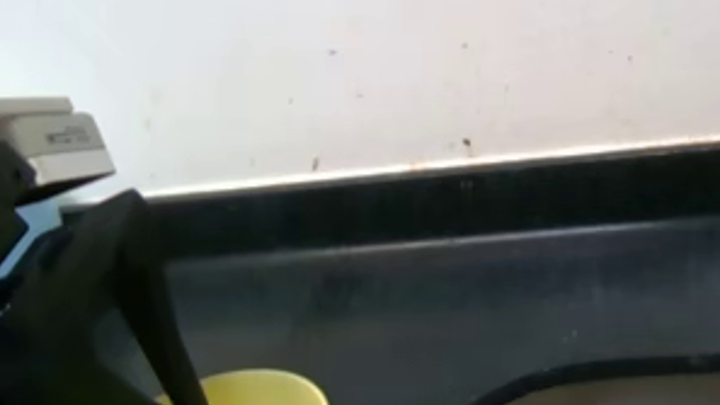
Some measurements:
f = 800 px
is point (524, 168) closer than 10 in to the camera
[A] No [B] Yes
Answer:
[A]
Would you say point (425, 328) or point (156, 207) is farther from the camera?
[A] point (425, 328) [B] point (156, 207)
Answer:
[B]
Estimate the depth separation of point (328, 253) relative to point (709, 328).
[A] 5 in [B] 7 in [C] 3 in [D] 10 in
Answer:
[B]
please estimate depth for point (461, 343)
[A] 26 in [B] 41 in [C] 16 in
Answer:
[C]
